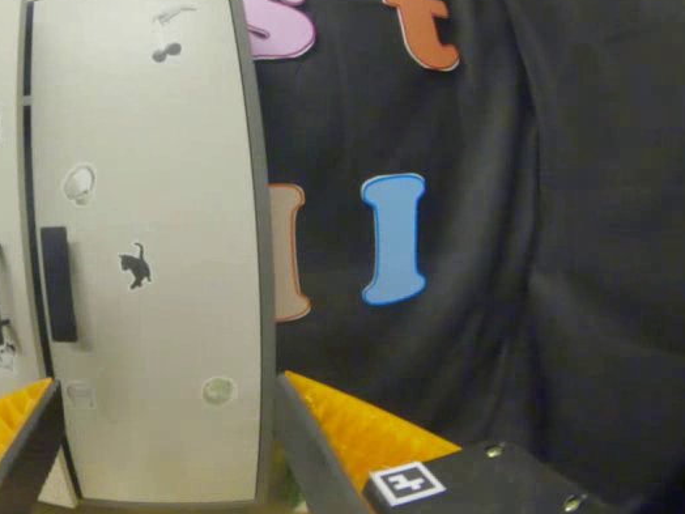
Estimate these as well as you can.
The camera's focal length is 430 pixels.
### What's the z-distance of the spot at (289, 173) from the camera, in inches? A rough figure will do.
32 in.

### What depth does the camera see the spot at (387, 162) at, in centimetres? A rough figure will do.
89 cm.

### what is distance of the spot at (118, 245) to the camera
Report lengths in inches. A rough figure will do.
16 in.

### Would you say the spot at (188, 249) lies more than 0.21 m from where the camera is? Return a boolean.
True

